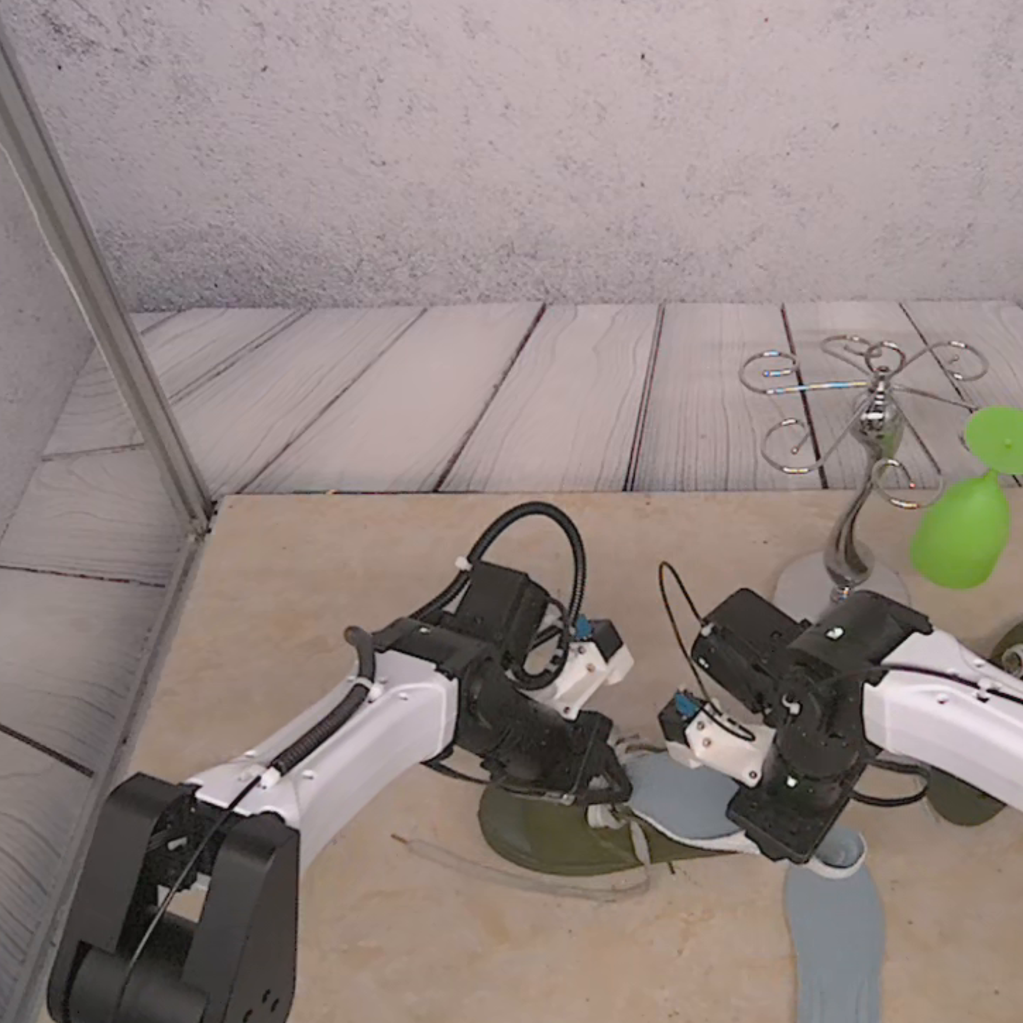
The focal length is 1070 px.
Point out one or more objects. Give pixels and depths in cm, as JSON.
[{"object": "hanging green plastic wine glass", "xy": [957, 534], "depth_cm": 96.8}, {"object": "silver metal glass stand", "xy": [885, 384], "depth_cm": 90.1}]
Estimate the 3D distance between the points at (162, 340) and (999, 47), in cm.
85.2
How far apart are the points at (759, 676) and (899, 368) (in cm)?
35.2
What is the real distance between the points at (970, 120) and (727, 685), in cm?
57.5
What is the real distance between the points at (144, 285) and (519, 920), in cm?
71.8
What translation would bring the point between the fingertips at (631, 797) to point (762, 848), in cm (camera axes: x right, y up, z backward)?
10.1, -2.8, 5.4
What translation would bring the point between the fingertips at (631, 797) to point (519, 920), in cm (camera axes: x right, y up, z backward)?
-9.6, -11.4, -4.2
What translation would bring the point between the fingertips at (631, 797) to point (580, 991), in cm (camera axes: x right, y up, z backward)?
-4.2, -16.1, -0.8
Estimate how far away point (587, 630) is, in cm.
84.9
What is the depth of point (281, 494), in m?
1.268
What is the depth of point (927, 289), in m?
1.076
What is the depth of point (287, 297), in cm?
107.7
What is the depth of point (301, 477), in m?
1.254
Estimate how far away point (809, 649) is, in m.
0.614
